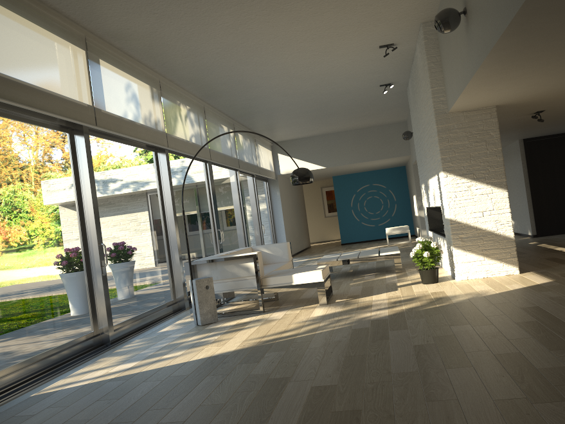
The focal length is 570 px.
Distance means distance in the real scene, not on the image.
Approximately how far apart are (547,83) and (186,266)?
4.21 metres

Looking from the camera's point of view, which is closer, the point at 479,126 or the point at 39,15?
the point at 39,15

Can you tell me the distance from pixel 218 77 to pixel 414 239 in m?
9.64

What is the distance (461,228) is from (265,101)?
4.46m

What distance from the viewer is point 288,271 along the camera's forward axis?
665cm

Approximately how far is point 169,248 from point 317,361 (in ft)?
12.9

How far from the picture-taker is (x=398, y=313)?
511cm

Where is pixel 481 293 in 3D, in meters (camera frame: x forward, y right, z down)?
(5.55, 1.93, 0.79)

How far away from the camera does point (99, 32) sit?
5650mm

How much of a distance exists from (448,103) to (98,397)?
489 cm

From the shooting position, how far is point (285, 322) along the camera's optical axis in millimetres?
5423

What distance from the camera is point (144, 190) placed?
22.3ft

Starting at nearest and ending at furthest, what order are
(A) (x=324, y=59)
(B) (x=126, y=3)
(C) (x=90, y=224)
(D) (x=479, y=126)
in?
1. (B) (x=126, y=3)
2. (C) (x=90, y=224)
3. (D) (x=479, y=126)
4. (A) (x=324, y=59)

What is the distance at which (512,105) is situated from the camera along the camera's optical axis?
673cm

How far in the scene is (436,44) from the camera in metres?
6.68

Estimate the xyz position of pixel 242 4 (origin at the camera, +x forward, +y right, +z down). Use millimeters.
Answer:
(5440, -387, -1977)

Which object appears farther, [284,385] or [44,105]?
[44,105]

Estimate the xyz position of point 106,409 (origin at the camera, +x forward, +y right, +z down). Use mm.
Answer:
(3295, -1019, 1142)

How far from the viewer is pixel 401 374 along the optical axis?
3.21 meters

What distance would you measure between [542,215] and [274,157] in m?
6.62

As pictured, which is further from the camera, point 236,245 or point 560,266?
point 236,245

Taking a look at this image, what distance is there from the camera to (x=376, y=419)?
2576 mm

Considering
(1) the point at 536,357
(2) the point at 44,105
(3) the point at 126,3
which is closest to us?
(1) the point at 536,357
